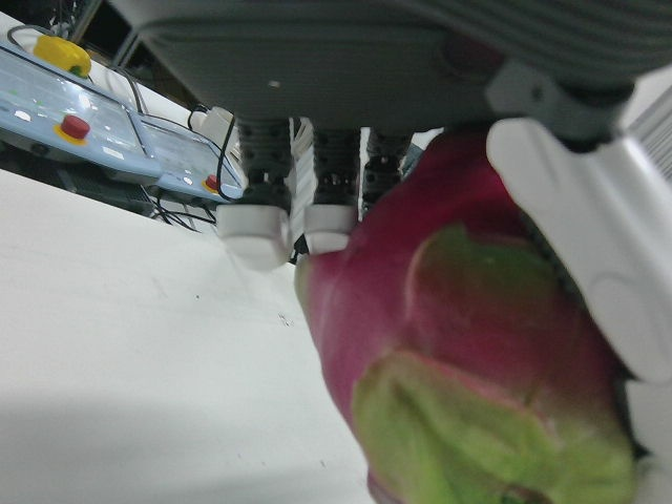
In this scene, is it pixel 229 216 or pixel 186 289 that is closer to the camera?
pixel 229 216

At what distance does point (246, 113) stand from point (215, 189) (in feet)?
2.616

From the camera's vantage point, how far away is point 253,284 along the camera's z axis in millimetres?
616

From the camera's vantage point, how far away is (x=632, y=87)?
0.068 meters

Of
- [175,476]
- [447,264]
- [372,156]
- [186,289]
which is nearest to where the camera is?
[447,264]

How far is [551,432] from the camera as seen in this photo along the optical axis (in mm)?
80

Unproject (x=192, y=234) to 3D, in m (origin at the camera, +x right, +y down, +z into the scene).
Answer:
(-0.181, -0.019, 0.606)

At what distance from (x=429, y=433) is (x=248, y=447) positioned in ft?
1.174

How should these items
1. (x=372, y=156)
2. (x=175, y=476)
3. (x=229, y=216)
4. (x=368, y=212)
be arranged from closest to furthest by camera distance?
(x=368, y=212), (x=229, y=216), (x=372, y=156), (x=175, y=476)

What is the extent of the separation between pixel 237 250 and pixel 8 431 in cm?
25.3

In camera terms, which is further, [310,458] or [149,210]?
[149,210]

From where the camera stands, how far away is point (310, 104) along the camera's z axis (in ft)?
0.313

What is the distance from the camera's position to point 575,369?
0.081 meters

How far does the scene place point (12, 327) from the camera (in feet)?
1.125

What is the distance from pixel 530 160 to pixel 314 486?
41.2cm

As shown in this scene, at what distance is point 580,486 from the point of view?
0.079 meters

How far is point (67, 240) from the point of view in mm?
449

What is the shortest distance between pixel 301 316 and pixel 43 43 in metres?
0.685

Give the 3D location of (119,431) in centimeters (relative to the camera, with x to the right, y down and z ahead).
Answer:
(-15.2, 12.6, 33.8)

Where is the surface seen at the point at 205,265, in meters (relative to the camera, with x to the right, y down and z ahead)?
(-0.157, 0.018, 0.575)

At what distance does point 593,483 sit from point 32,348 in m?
0.369

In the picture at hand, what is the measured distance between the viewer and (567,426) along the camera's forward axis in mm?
79
